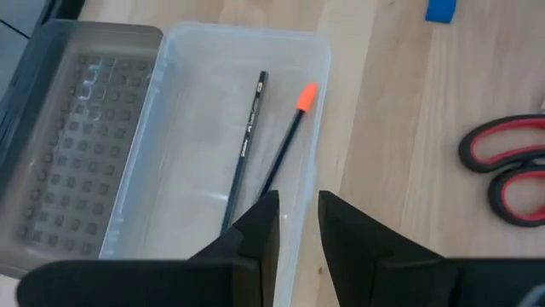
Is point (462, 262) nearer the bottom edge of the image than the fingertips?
Yes.
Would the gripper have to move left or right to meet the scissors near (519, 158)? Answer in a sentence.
In this image, the scissors near (519, 158) sits on the gripper's right.
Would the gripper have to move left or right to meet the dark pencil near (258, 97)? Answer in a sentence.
In this image, the dark pencil near (258, 97) sits on the gripper's left.
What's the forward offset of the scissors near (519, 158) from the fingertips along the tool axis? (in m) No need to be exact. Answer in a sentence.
For the fingertips to be even with the scissors near (519, 158), the arm must advance 0.08 m.
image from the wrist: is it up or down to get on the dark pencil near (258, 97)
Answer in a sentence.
As shown by the wrist cam, the gripper reaches the dark pencil near (258, 97) in aim by moving up.
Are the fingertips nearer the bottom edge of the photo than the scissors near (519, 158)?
Yes.
